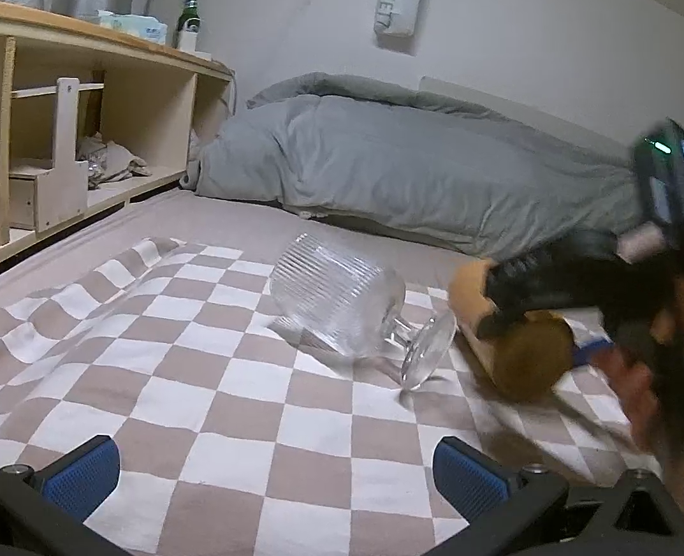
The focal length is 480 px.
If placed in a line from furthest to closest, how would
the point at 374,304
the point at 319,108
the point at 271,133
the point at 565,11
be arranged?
the point at 565,11 → the point at 319,108 → the point at 271,133 → the point at 374,304

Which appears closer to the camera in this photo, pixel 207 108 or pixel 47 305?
pixel 47 305

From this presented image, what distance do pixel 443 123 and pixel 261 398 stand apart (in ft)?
3.74

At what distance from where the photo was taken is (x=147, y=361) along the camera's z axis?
0.914 ft

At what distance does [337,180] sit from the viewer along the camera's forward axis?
1.05 metres

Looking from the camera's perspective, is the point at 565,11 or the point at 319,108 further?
the point at 565,11

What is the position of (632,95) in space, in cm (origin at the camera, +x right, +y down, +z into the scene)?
(103.8, -65.8, 136.3)

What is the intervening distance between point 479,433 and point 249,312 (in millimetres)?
201

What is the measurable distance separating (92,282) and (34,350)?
0.12 m

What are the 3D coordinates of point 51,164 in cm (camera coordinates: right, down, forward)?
(-38.0, -16.4, 54.1)

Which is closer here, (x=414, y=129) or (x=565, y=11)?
(x=414, y=129)

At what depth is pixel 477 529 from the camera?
0.07 m

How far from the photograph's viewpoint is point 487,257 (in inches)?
43.90

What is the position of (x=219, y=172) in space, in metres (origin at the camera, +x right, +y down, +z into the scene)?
(-0.266, -0.238, 1.018)

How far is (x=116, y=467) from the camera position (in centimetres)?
12.1

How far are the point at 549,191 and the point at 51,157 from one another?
43.88 inches

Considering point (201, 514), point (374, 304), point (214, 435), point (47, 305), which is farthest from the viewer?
point (47, 305)

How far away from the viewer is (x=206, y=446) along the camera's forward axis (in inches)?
8.83

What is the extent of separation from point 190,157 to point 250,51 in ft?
1.52

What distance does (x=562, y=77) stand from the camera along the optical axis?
4.479 ft

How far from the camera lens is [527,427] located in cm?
30.2

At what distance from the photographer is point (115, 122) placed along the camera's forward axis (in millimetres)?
1082

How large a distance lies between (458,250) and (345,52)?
72.6cm
